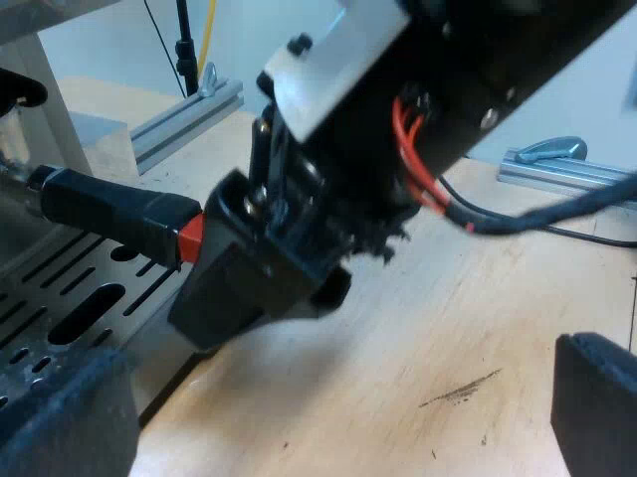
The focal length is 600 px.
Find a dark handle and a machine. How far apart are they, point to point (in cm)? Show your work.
Dark handle: pixel (144, 221), depth ≈ 26.2 cm
Machine: pixel (379, 103), depth ≈ 19.1 cm
Gap across the image ≈ 10.1 cm
Depth gap = 26.2 − 19.1 = 7.1 cm
Total distance = √(gap across the image² + depth gap²) = √(10.1² + 7.1²) = 12.3 cm
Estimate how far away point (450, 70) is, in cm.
18.3
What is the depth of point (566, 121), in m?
0.88
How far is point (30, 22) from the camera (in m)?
0.24
